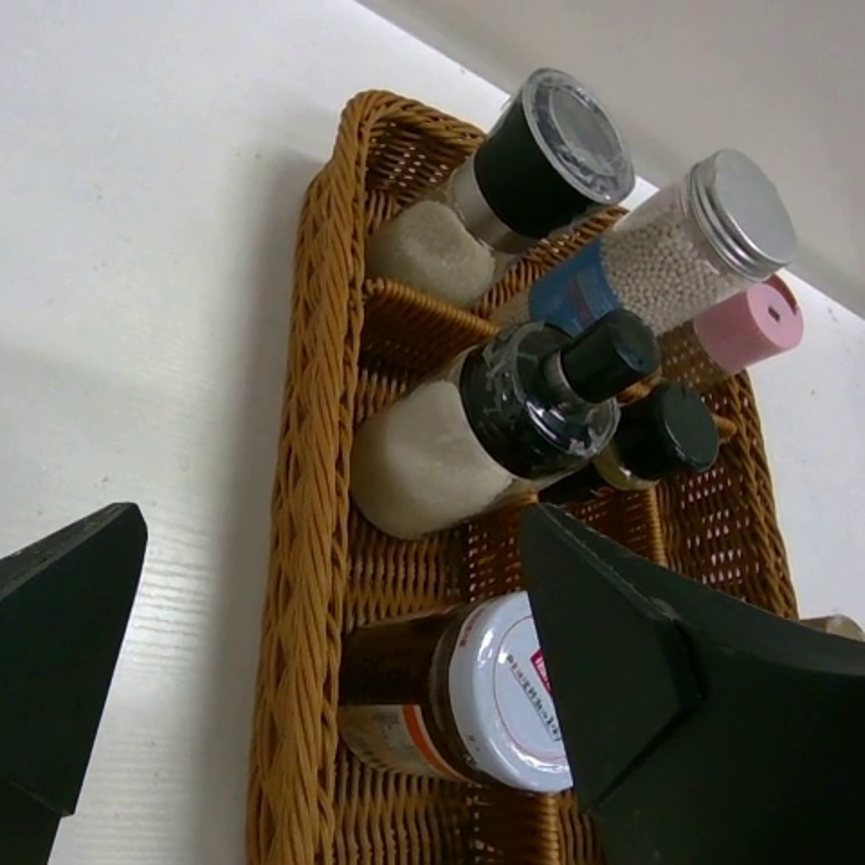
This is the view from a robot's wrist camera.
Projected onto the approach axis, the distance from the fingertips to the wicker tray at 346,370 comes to twelve centimetres.
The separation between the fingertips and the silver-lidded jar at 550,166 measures nineteen centimetres.
